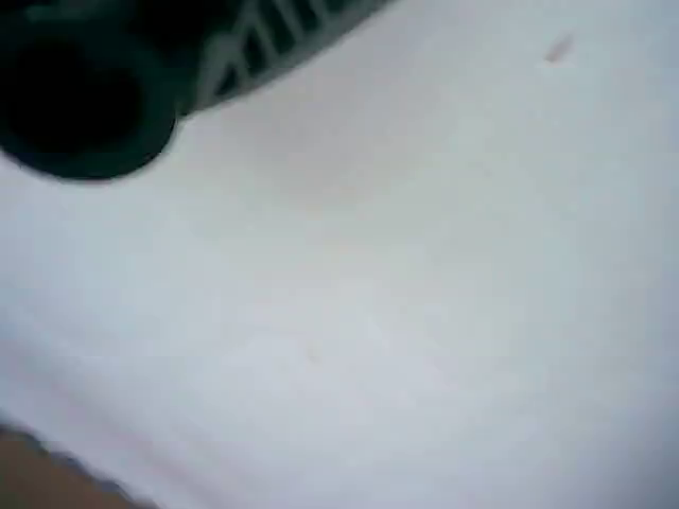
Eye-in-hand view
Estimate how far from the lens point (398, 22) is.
5 in
